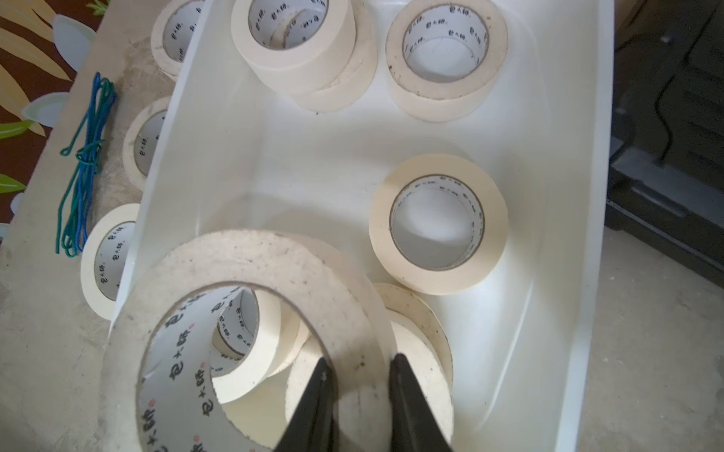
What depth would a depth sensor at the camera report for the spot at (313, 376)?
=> 8 centimetres.
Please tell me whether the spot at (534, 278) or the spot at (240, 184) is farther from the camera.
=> The spot at (240, 184).
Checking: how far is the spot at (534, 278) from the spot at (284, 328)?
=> 20 centimetres.
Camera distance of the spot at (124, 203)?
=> 33 centimetres.
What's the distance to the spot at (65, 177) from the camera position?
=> 35 centimetres.
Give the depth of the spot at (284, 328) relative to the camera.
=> 20 centimetres.
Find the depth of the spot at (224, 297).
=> 13 centimetres.
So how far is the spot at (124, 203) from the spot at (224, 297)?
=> 32 centimetres.
